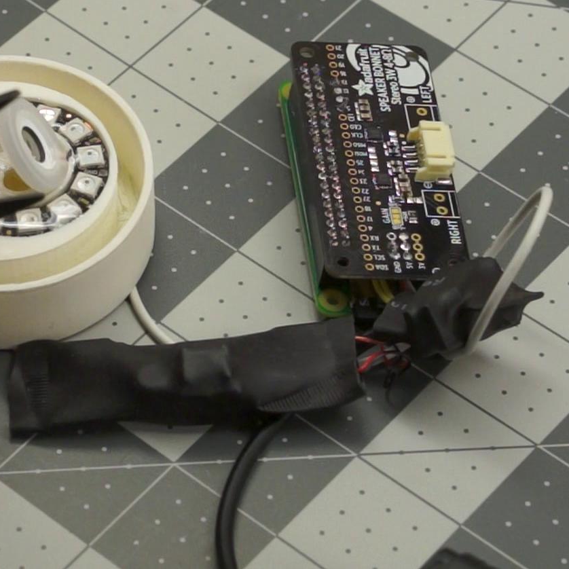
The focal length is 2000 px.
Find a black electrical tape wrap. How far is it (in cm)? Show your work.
Position in the image: (182, 378)
Opposite edges: (8, 391), (355, 365)
Size in pixels = √((355 - 8)² + (391 - 365)²) = 348 px
Physical size ≈ 7.3 cm
Distance from the camera = focal length · physical size / size in pixels = 2000 · 7.3 / 348 = 42.0 cm
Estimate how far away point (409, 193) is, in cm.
44.0
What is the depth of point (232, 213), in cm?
45.0
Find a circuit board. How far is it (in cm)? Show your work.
Position in the image: (371, 166)
Opposite edges: (350, 43), (389, 280)
Size in pixels = √((389 - 350)² + (280 - 43)²) = 240 px
Physical size ≈ 5.3 cm
Distance from the camera = focal length · physical size / size in pixels = 2000 · 5.3 / 240 = 44.2 cm
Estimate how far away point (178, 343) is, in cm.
42.6
